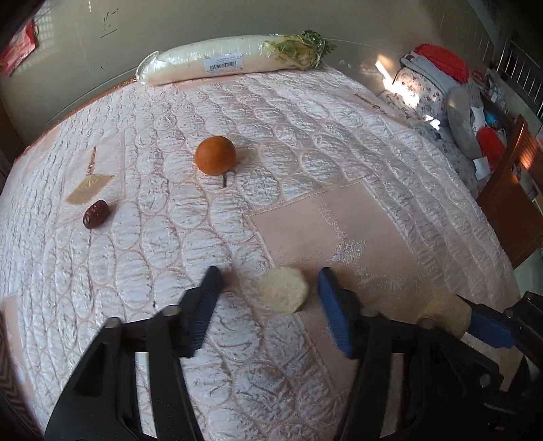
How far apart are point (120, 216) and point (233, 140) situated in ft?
0.415

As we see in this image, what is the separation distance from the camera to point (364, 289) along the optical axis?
12.1 cm

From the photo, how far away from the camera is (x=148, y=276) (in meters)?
0.122

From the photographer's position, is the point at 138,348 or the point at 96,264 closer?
the point at 138,348

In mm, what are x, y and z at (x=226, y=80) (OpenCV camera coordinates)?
(-66, -221, 269)

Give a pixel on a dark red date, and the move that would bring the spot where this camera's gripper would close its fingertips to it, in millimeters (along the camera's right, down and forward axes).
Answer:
[96,214], offset (-145, -41, 2)

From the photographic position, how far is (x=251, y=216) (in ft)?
0.484

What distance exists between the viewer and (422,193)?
0.531ft

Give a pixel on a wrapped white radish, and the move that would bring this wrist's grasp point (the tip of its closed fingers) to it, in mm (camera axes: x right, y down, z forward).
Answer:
(218,64), offset (-77, -275, 116)

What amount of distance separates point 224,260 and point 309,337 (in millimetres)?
72

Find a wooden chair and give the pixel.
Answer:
(511,199)

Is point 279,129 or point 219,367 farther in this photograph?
point 279,129

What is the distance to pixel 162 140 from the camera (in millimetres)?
193

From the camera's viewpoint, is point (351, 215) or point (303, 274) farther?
point (351, 215)

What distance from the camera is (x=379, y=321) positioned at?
6.8cm

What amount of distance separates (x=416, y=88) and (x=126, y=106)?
1252 mm

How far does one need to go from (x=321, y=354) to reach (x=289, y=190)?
0.118 meters

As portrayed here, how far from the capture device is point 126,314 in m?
0.107

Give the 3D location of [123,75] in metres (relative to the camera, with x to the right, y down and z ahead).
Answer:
(-0.447, -0.450, 0.406)

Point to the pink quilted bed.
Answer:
[339,169]

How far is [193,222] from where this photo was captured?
14.5 centimetres
